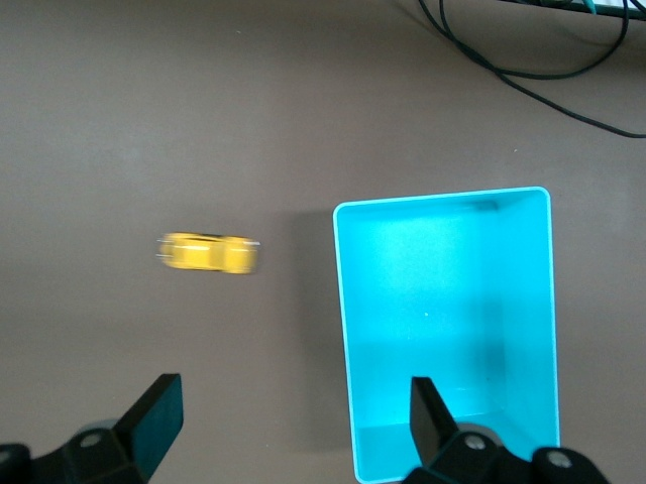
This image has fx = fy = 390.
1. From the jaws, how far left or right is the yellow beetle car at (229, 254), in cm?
left by 10.7 cm
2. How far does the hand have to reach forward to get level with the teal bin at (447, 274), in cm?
roughly 36.0 cm
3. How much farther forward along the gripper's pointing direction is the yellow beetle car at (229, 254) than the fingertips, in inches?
roughly 13.2 in
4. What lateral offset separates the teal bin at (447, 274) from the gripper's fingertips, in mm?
right by 179 mm
